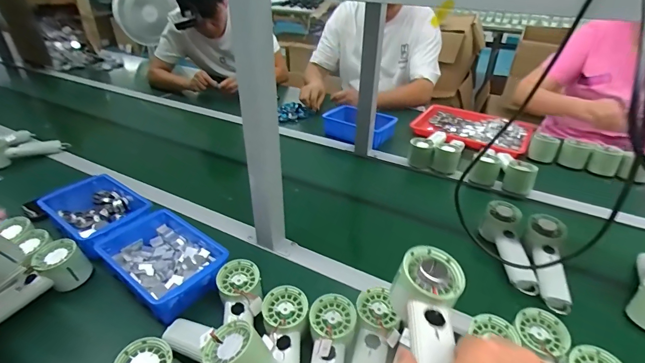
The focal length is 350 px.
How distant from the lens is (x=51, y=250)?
581 millimetres

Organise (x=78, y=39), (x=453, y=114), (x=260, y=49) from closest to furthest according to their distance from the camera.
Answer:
(x=260, y=49) → (x=453, y=114) → (x=78, y=39)

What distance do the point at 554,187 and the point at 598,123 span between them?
0.647 feet

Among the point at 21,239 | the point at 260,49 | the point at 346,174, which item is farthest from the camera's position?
the point at 346,174

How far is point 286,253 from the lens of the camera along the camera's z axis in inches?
26.65

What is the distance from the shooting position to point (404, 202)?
1.16m

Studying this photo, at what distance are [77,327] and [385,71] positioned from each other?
1.29 meters

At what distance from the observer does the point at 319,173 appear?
1085 millimetres

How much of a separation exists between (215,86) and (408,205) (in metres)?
0.85

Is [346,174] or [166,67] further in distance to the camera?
[166,67]

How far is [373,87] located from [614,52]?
850 mm

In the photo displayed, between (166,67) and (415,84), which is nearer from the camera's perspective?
(415,84)

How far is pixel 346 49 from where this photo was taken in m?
1.50

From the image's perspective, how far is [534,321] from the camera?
0.48 m

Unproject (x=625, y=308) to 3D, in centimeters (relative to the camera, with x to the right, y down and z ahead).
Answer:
(49.9, 21.0, 58.2)

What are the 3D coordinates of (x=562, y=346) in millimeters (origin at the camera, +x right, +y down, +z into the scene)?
(310, 213, 457)

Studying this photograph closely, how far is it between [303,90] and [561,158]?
2.772 ft

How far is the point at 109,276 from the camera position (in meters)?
0.63

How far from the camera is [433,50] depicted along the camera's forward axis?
53.28 inches

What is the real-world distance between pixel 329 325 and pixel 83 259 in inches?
16.77

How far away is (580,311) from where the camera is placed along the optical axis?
1.998 feet

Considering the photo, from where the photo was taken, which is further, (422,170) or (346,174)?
(346,174)

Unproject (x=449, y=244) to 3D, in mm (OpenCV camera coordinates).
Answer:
(399, 199, 1107)
